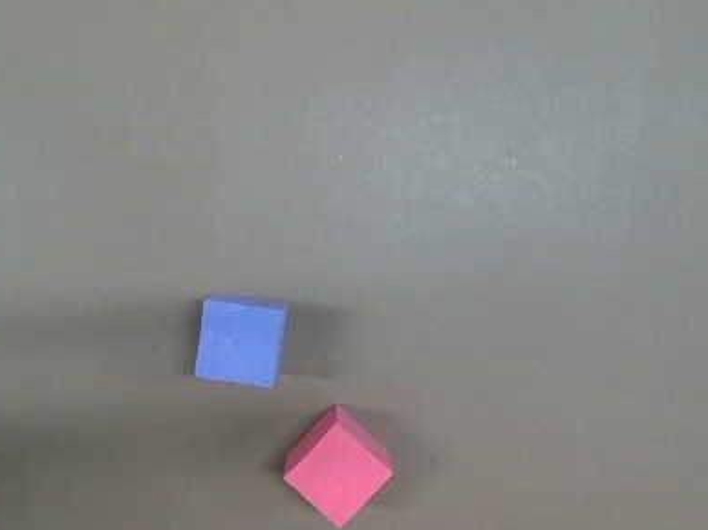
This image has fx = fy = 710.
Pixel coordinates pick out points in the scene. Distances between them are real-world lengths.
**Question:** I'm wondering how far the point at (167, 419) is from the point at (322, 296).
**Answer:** ~16.4 cm.

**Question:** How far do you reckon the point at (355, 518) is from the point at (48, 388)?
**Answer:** ~27.5 cm.

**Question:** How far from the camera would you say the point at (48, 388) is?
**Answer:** ~57.3 cm.

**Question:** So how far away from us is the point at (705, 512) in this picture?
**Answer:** ~58.4 cm.

